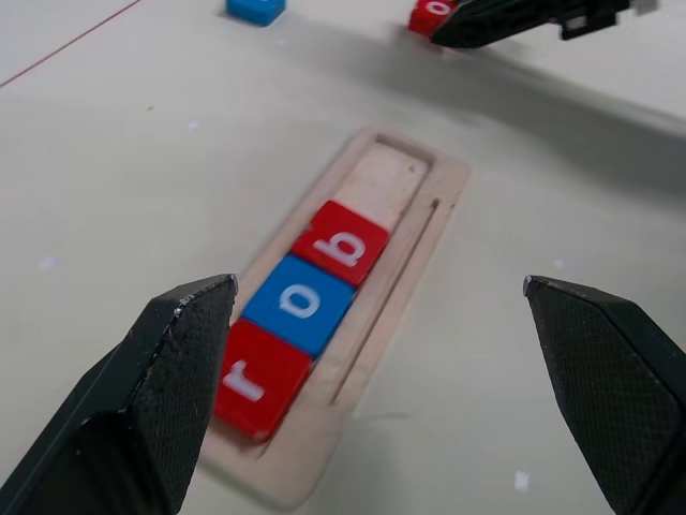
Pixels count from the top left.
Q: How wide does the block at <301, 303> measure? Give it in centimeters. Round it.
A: 3 centimeters
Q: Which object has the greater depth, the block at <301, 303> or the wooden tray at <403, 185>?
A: the wooden tray
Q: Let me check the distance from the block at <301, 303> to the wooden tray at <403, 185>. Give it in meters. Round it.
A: 0.08 meters
